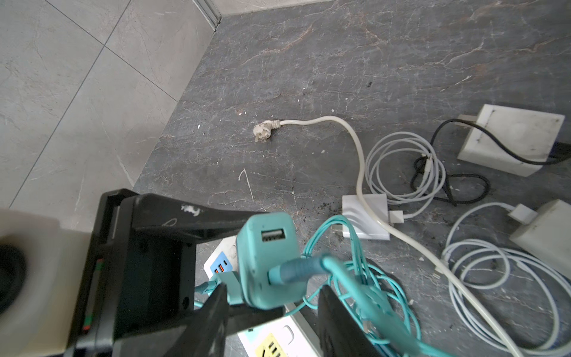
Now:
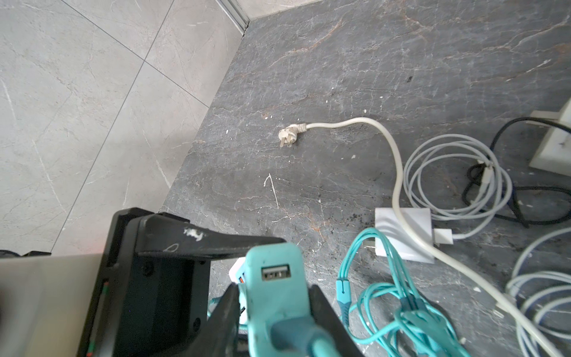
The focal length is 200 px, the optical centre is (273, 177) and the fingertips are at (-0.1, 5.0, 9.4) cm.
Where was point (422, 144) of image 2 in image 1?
[380, 140]
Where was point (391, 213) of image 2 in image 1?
[356, 199]
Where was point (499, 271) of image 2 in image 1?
[437, 242]
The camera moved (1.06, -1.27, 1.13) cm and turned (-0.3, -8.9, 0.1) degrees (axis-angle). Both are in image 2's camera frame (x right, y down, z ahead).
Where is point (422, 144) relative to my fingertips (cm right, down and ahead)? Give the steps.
Same point in image 1: (380, 140)
Lens distortion: small
Corrected for the turn = (380, 140) rotated by (0.3, 8.9, -0.1) degrees = (424, 135)
Shift in y = 135 - 144 = -9 px, too small to triangulate
Estimated depth ≈ 22.8 cm
Right of the camera ≈ 17.1 cm
Down from the camera ≈ -3.6 cm
From the fingertips = (right, down, depth) - fingertips = (17.1, -3.6, 22.8) - (-0.1, 5.0, 9.4) = (17.2, -8.6, 13.4) cm
Between the fingers? no
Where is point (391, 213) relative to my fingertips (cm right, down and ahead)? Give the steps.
Same point in image 1: (356, 199)
Lens distortion: small
Corrected for the turn = (356, 199) rotated by (0.3, 8.9, -0.1) degrees = (395, 200)
Shift in y = 200 - 213 = -13 px
Pixels from centre = 200 - 177 = 23 px
Depth = (focal length × move down - pixels from centre × move ahead) / shift = (200 × (-1.27) - 23 × 1.13) / (-13) = (-254 - 25.99) / (-13) = -279.99 / (-13) = 21.5 cm
Right of the camera ≈ 12.8 cm
Down from the camera ≈ 3.6 cm
From the fingertips = (right, down, depth) - fingertips = (12.8, 3.6, 21.5) - (-0.1, 5.0, 9.4) = (12.9, -1.4, 12.1) cm
Between the fingers? no
